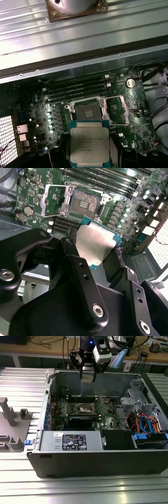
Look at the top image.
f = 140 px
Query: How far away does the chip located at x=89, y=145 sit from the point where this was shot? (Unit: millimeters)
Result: 144 mm
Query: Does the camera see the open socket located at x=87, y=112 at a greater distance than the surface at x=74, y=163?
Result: Yes
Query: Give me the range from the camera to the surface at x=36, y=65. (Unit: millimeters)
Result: 187 mm
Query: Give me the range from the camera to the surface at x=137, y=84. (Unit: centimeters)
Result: 33.4 cm
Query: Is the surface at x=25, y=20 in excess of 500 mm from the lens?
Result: No
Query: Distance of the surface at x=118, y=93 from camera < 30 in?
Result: Yes
